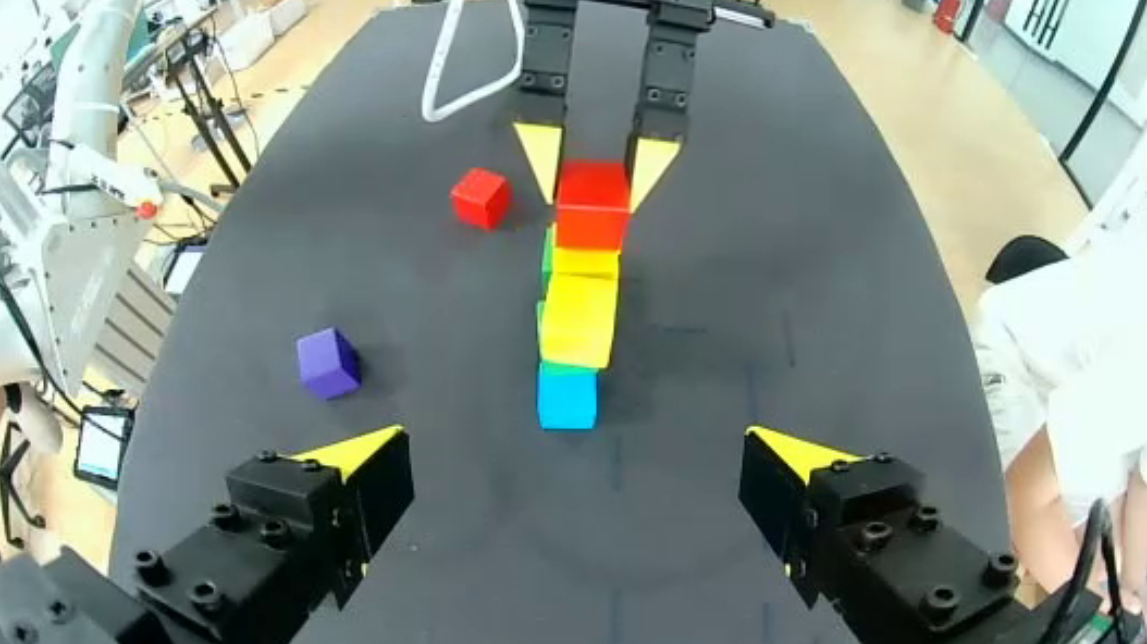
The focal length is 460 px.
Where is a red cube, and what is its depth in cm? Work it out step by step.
Location: (484, 192)
Edges: (468, 223), (493, 173)
Size in the image = sqrt((493 - 468)^2 + (223 - 173)^2) = 56 px
Real size: about 4.1 cm
Distance from the camera = focal length * real size / size in the image = 460 * 4.1 / 56 = 33.7 cm
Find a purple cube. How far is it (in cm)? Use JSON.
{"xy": [329, 370], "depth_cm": 23.2}
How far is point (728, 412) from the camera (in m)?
0.259
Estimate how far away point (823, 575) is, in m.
0.058
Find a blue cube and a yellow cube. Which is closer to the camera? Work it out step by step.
Blue cube: at (566, 392), depth: about 23.4 cm
Yellow cube: at (582, 301), depth: about 19.8 cm
Depths: 19.8 < 23.4
Answer: yellow cube
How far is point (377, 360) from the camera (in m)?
0.270
